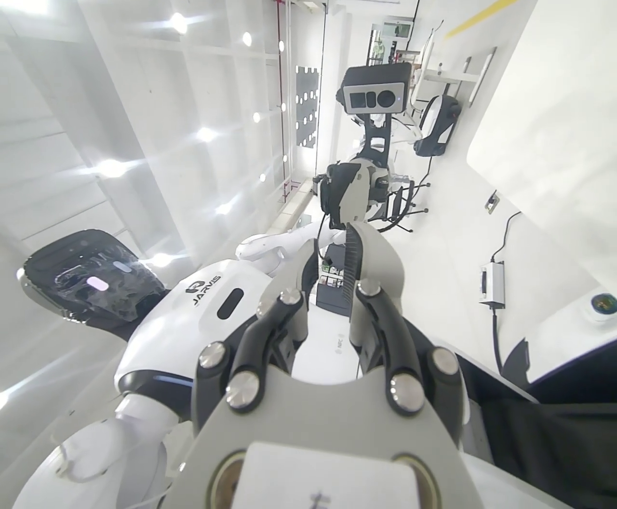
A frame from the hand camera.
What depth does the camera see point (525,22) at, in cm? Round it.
160 centimeters
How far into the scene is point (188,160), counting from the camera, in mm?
4532 millimeters
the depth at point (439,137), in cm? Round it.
264 centimeters
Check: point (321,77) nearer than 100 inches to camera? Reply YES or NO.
NO
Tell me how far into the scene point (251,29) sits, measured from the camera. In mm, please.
5411 millimeters
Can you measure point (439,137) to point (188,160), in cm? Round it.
473 centimeters
